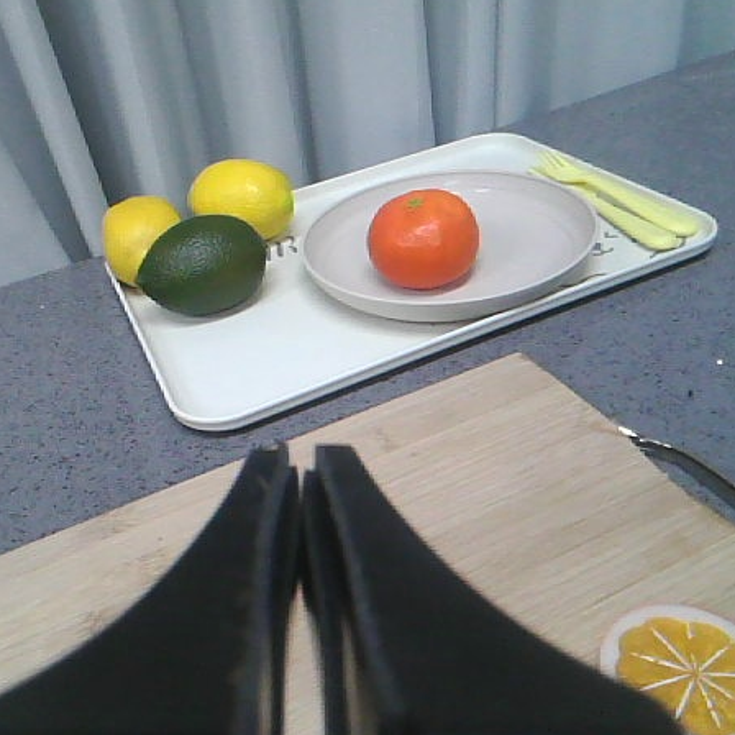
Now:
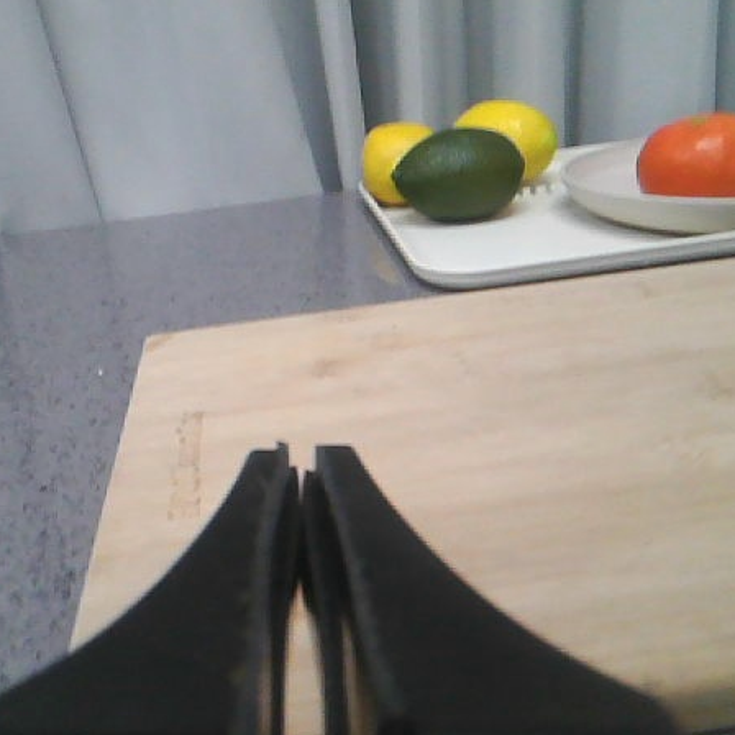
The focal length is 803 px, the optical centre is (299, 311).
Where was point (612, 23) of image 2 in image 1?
[331, 46]
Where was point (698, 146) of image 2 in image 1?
[417, 232]
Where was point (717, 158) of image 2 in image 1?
[435, 243]
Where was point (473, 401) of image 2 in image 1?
hidden
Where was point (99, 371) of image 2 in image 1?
out of view
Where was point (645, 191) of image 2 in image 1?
[378, 276]
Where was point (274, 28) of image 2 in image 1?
out of view
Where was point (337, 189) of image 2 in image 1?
[83, 256]
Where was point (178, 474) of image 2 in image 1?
out of view
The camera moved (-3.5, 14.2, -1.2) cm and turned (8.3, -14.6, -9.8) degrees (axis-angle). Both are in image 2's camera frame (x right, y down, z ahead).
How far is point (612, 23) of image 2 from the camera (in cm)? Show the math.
Match in image 1: (331, 46)
Lens distortion: small
With the camera's turn undone = (331, 46) rotated by (-8.3, 14.6, 9.8) degrees = (573, 187)
Shift in y = 187 - 23 = 164 px
Pixels from centre = 187 - 311 = -124 px
Depth = (focal length * move down - pixels from centre * move ahead) / shift = (803 * 14.2 - (-124) * (-1.2)) / 164 = (11402.6 - 148.8) / 164 = 11253.8 / 164 = 68.6 cm
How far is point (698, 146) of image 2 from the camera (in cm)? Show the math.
Match in image 1: (417, 232)
Lens distortion: small
With the camera's turn undone = (417, 232) rotated by (-8.3, 14.6, 9.8) degrees = (641, 388)
Shift in y = 388 - 146 = 242 px
Pixels from centre = 388 - 311 = 77 px
Depth = (focal length * move down - pixels from centre * move ahead) / shift = (803 * 14.2 - 77 * (-1.2)) / 242 = (11402.6 - (-92.4)) / 242 = 11495 / 242 = 47.5 cm
